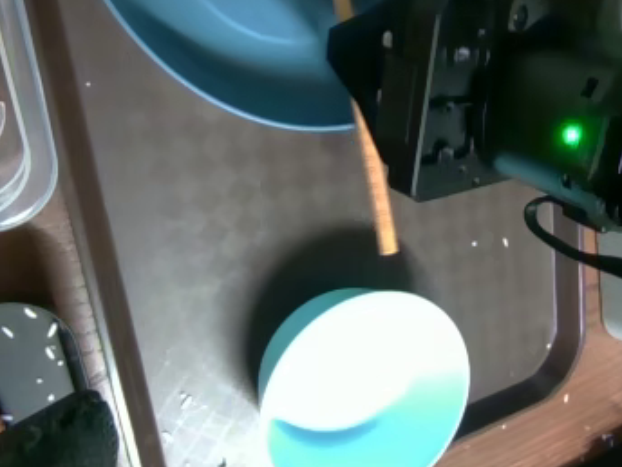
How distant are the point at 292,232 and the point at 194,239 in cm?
5.1

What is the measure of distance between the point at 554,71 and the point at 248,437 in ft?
0.851

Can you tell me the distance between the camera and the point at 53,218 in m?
0.283

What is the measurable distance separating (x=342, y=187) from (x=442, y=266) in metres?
0.086

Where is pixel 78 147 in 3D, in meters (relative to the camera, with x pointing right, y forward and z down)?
(-0.104, 0.278, -0.039)

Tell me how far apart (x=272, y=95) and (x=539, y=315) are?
0.246 m

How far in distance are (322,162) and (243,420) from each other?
0.490ft

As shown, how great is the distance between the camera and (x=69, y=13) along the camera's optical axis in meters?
0.267

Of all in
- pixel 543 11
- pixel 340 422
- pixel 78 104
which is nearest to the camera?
pixel 543 11

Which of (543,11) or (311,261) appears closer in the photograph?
(543,11)

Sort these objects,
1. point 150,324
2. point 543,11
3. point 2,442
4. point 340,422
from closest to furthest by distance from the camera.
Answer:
point 2,442, point 543,11, point 150,324, point 340,422

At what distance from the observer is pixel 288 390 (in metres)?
0.338

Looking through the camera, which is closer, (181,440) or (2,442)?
(2,442)

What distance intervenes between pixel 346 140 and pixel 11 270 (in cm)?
17.3

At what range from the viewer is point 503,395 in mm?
398

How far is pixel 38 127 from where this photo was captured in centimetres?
18.7

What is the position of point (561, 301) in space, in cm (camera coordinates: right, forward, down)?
(17.7, 39.9, 4.8)

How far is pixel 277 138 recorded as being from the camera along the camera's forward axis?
1.017ft

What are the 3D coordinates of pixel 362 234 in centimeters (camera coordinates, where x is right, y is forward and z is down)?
(3.1, 33.8, 0.0)

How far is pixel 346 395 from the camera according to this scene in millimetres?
351

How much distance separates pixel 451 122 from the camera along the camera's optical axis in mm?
183

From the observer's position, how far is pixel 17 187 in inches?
7.52

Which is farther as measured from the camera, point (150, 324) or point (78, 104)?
point (150, 324)
